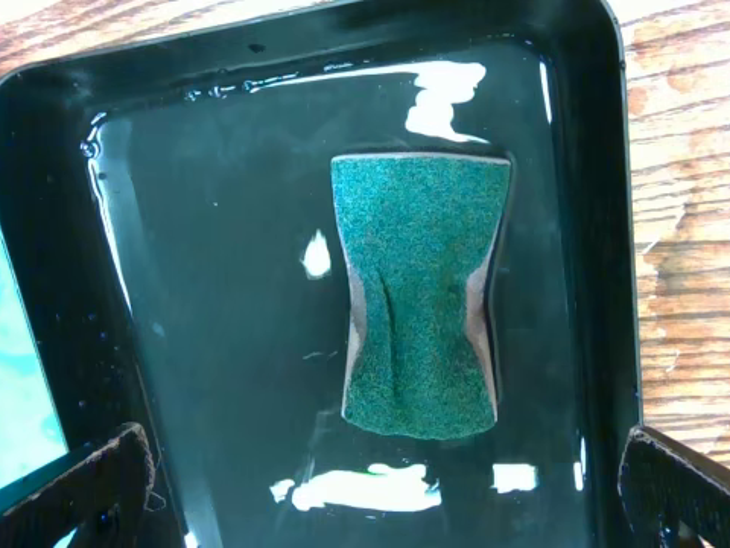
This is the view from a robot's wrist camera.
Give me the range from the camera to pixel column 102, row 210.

19.1 cm

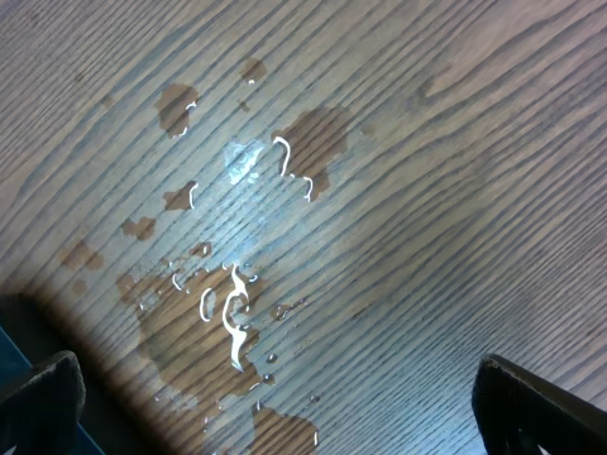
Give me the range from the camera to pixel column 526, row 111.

22.4 cm

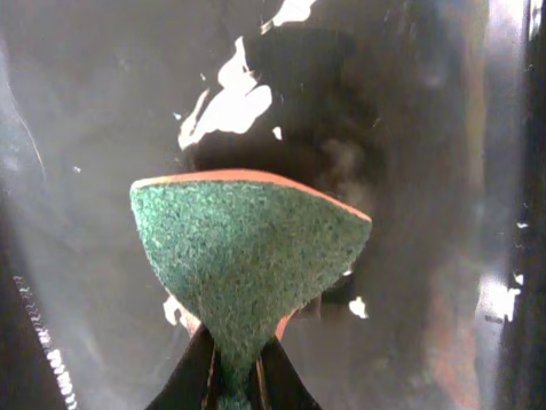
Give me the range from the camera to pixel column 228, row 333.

8.1 cm

